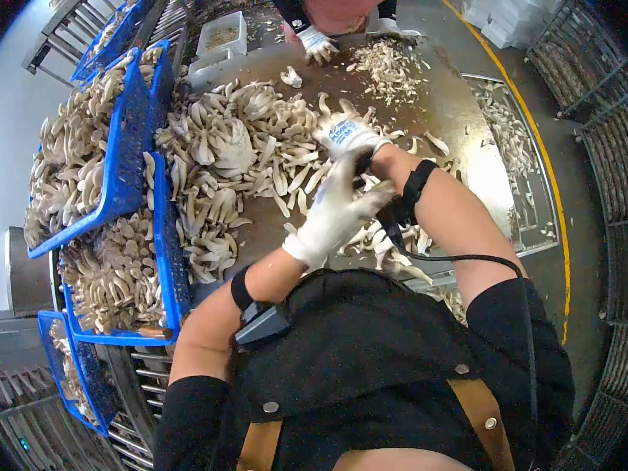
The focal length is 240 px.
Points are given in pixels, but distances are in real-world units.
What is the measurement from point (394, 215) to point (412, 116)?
482mm

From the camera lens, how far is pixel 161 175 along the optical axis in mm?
482

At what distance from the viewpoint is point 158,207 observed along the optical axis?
1.548ft

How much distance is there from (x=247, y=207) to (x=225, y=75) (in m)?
0.54

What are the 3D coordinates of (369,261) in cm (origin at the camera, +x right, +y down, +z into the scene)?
(13.3, 6.1, 57.0)

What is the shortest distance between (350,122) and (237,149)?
300 millimetres

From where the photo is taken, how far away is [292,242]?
0.28 meters

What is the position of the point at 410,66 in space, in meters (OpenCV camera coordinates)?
(0.329, -0.575, 0.623)

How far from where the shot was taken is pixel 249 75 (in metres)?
0.68

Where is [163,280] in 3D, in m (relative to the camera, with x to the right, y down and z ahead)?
(-0.321, 0.093, 0.434)

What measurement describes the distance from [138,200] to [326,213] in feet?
1.54

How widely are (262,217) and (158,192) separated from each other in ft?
0.91

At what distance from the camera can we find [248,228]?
61.7cm

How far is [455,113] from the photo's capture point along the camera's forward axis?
1.919 ft

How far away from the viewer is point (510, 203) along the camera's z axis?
557 mm

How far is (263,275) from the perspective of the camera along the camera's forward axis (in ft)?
0.90

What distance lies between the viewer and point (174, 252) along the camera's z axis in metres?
0.56
